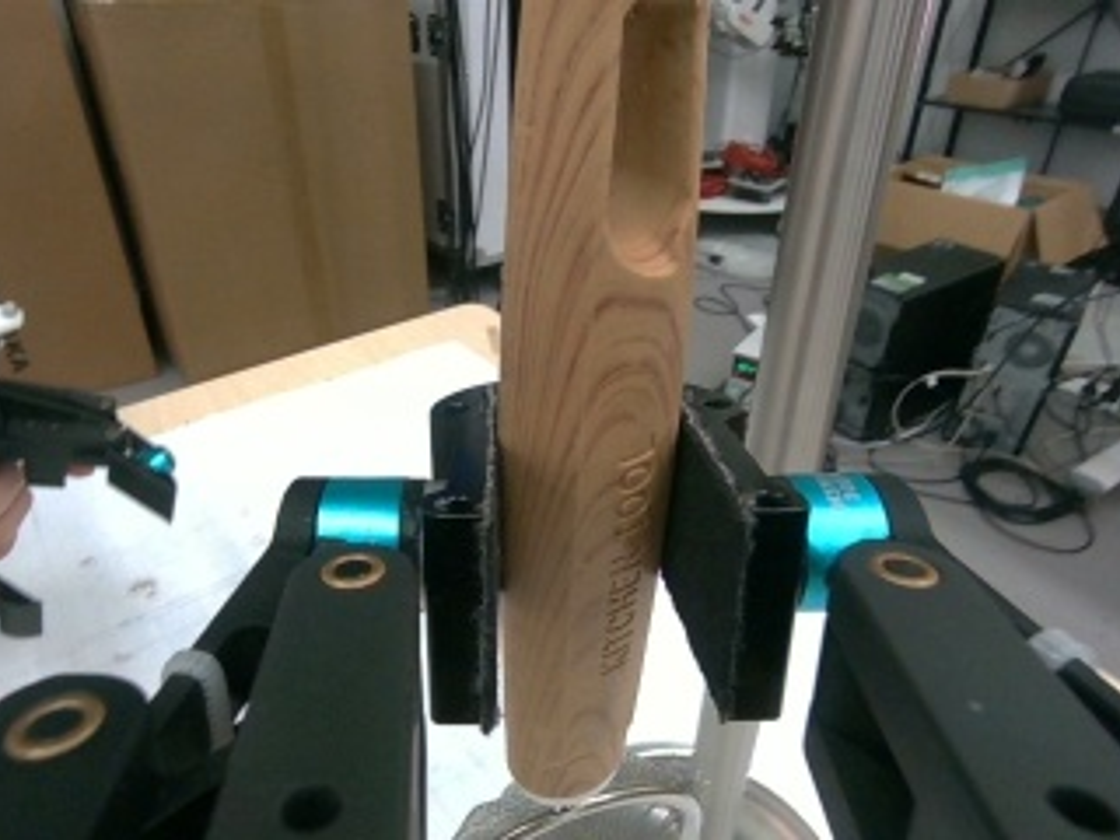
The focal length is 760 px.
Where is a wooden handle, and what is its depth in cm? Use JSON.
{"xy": [610, 61], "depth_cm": 7.2}
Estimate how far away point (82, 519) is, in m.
0.532
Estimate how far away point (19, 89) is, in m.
1.541
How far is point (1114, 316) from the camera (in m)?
2.191
